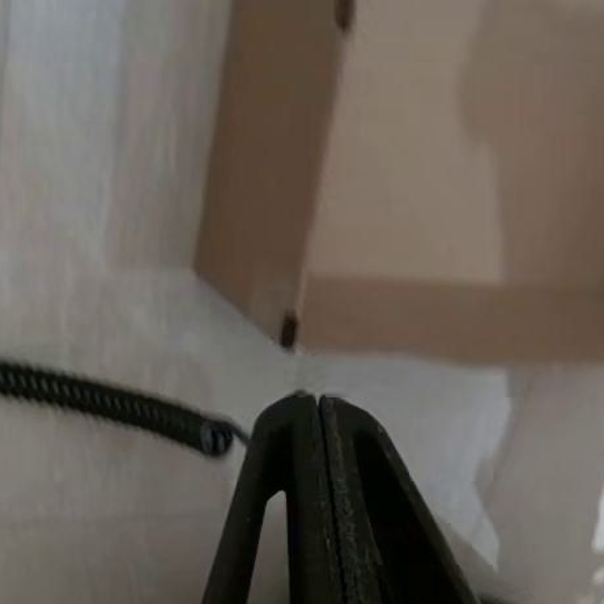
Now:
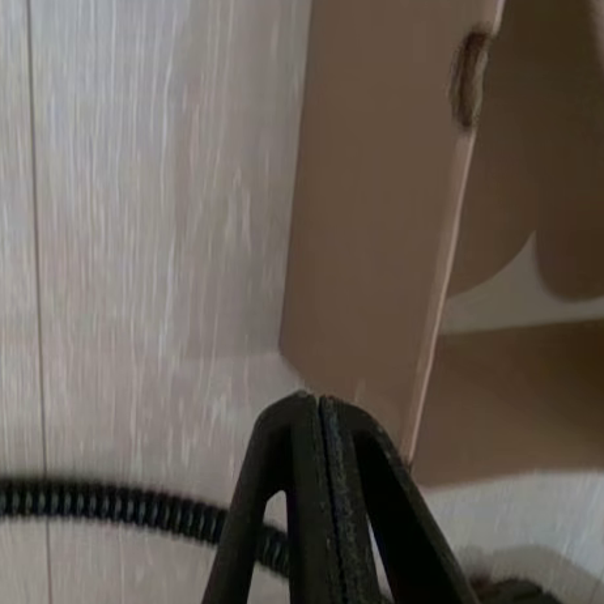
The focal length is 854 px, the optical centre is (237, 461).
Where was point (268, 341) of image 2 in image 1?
[185, 260]
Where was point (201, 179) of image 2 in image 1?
[139, 104]
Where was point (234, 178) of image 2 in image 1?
[166, 107]
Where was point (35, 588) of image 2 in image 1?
out of view
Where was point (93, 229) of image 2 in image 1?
[45, 132]
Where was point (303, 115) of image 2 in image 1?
[226, 62]
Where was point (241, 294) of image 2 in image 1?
[165, 213]
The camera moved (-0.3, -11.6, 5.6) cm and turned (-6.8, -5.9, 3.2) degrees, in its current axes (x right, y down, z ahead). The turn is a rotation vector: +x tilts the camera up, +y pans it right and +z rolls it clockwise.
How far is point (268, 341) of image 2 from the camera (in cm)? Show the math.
In image 1: (185, 260)
Lens distortion: small
Without the rotation = (185, 260) rotated by (6.8, 5.9, -3.2) degrees = (258, 151)
Disparity in y = 151 − 341 = -190 px
Pixels from centre = 151 − 461 = -310 px
Depth = (focal length × move down − pixels from centre × move ahead) / disparity = (854 × (-11.6) − (-310) × 5.6) / (-190) = (-9906.4 − (-1736)) / (-190) = -8170.4 / (-190) = 43.0 cm
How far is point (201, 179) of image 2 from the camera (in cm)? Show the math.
In image 1: (139, 104)
Lens distortion: small
Without the rotation = (139, 104) rotated by (6.8, 5.9, -3.2) degrees = (201, -14)
Disparity in y = -14 − 179 = -193 px
Pixels from centre = -14 − 461 = -475 px
Depth = (focal length × move down − pixels from centre × move ahead) / disparity = (854 × (-11.6) − (-475) × 5.6) / (-193) = (-9906.4 − (-2660)) / (-193) = -7246.4 / (-193) = 37.5 cm
